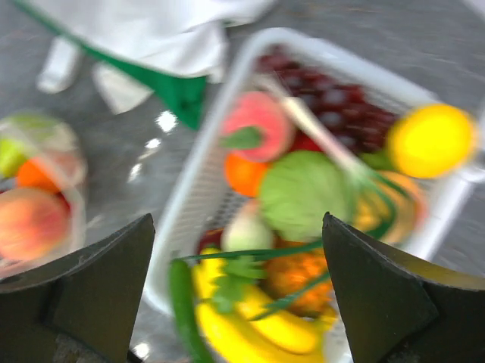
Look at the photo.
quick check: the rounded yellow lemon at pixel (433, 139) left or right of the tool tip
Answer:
right
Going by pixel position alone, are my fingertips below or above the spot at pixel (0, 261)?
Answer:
above
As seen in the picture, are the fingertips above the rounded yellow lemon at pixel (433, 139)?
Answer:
nope
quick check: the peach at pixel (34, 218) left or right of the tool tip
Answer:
left
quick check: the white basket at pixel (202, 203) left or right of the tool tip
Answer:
left
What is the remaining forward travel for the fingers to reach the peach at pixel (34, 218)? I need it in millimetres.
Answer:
97mm
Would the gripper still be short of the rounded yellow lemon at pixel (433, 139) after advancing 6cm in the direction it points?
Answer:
yep
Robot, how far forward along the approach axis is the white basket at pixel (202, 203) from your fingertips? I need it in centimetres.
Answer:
14.1cm
